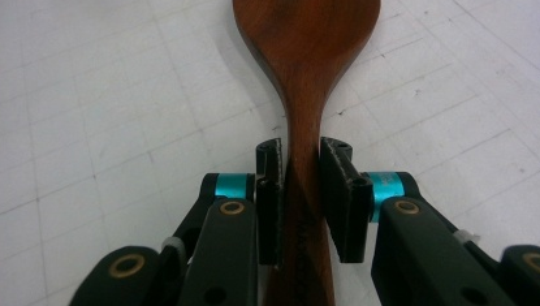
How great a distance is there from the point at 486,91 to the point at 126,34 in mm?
182

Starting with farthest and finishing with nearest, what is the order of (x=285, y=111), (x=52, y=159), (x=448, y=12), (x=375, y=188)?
(x=448, y=12)
(x=52, y=159)
(x=285, y=111)
(x=375, y=188)

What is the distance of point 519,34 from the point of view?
0.139 meters

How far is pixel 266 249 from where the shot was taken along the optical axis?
7.6cm

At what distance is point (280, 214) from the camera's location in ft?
0.240

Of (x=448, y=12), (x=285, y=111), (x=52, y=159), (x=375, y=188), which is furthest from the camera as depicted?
(x=448, y=12)

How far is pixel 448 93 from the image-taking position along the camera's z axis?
12.7 cm

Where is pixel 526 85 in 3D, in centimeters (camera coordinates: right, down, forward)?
(11.7, -3.1, 12.7)

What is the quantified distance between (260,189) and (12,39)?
0.179 metres

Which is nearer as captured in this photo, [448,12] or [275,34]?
[275,34]

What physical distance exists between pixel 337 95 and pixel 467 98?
0.191 feet

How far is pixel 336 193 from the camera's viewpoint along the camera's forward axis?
7.7 centimetres

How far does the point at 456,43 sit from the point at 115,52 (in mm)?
175

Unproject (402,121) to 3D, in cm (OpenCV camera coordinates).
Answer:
(5.8, -1.4, 12.3)

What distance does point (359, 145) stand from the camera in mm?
119

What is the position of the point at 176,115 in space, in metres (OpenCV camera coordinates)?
(-0.043, -0.017, 0.130)

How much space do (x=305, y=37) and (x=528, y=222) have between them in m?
0.111

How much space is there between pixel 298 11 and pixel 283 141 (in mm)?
62

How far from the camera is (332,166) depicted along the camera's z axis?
81 mm

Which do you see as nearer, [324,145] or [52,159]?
[324,145]

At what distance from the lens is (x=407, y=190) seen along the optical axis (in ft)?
0.235

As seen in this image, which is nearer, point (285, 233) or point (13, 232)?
point (285, 233)

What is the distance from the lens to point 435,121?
0.122 metres
